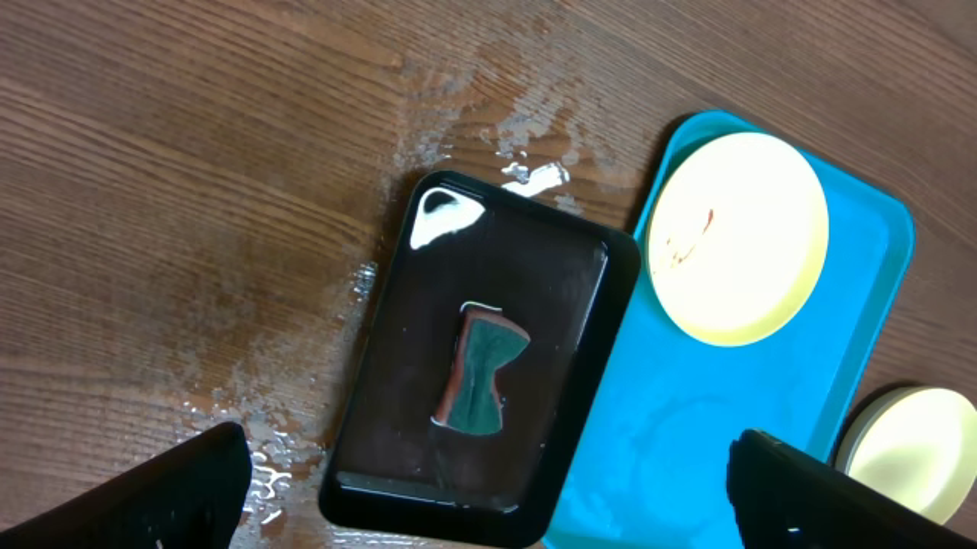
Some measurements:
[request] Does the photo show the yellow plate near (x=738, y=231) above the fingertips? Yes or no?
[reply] Yes.
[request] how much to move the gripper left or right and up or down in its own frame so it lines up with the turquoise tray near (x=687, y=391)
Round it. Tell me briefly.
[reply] Move the gripper 7 inches right and 9 inches down.
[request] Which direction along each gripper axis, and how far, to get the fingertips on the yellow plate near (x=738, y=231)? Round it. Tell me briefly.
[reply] It's 9 inches right, 4 inches down and 14 inches forward.
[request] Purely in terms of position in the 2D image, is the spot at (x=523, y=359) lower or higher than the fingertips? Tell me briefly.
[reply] In the 2D image, the spot at (x=523, y=359) appears higher than the fingertips.
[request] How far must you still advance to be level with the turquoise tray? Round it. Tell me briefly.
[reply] That'd be 12 inches.
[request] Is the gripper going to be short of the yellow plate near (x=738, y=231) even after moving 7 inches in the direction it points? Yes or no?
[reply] yes
